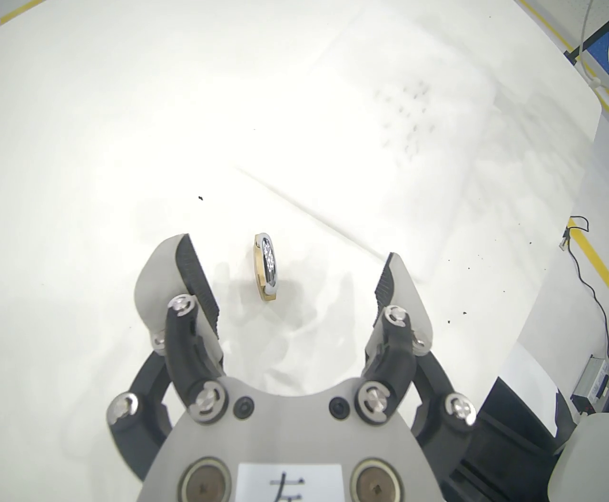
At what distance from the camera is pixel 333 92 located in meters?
0.23

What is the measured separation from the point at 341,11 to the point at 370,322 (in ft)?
1.15

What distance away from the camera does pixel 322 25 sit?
241mm

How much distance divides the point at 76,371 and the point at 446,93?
439mm

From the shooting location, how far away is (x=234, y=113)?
0.20 metres

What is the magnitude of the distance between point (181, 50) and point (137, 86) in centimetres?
5.7

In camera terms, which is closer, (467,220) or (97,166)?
(97,166)

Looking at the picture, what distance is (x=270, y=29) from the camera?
0.23m

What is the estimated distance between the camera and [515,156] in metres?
0.26

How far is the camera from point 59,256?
0.15 m

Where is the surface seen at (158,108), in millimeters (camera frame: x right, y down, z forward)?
(-119, -123, 189)

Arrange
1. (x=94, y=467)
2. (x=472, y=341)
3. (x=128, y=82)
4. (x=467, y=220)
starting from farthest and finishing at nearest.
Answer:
(x=467, y=220)
(x=472, y=341)
(x=128, y=82)
(x=94, y=467)

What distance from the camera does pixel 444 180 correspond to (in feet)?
0.76

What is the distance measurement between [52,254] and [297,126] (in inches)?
8.71

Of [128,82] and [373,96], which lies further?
[373,96]

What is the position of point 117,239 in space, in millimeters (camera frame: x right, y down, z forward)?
(-134, -8, 165)

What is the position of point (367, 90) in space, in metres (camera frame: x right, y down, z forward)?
(0.075, -0.169, 0.233)

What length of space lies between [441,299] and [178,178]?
256 mm

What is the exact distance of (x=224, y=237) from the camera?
181 millimetres

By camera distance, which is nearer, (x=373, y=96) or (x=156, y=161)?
(x=156, y=161)

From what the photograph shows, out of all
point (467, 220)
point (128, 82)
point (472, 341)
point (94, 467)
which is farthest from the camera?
point (467, 220)

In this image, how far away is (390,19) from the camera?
26.4 cm

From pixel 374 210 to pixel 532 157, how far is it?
259 millimetres
